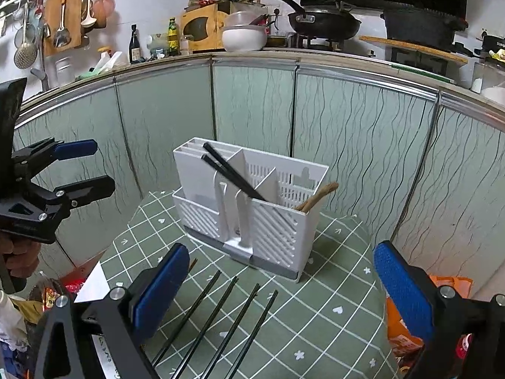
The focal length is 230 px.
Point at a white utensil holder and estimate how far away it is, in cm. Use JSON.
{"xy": [271, 236], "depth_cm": 31.7}
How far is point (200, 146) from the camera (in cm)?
36.3
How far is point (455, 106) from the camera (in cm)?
42.9
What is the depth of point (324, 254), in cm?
41.6
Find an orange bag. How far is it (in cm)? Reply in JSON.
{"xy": [404, 342], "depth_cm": 44.8}
